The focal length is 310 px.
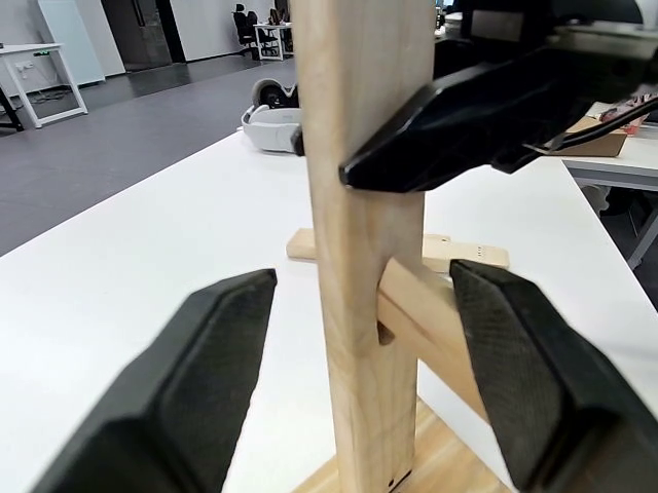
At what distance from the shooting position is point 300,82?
0.089 meters

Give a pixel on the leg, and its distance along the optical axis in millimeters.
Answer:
(360, 257), 105 millimeters

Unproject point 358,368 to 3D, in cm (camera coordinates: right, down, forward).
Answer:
(0.4, 4.1, 12.0)

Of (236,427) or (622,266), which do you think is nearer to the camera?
(236,427)

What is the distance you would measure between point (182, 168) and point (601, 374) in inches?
26.28

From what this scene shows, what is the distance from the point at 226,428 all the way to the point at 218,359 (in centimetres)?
1.7

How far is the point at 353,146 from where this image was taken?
92 mm

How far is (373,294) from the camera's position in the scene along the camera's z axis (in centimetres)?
11.3

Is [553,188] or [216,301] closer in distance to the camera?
[216,301]

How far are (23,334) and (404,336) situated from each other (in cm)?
34.8

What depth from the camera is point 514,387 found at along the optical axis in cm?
6.7

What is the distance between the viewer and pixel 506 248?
0.385m

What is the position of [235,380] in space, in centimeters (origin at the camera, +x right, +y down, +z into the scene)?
(-2.8, 2.9, 7.7)

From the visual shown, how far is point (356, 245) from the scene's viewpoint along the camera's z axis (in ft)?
0.337

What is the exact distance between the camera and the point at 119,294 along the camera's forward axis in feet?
1.029

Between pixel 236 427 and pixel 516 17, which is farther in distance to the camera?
pixel 516 17

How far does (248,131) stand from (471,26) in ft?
2.004

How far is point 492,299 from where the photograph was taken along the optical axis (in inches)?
3.01
